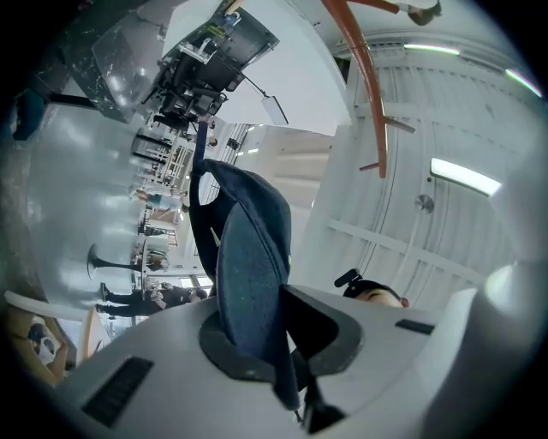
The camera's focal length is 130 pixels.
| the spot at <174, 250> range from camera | 5.6 meters |
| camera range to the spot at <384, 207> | 1.3 meters |
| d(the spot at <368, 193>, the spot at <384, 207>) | 0.3 meters |
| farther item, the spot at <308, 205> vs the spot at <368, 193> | The spot at <308, 205> |
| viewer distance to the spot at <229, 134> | 5.7 meters |
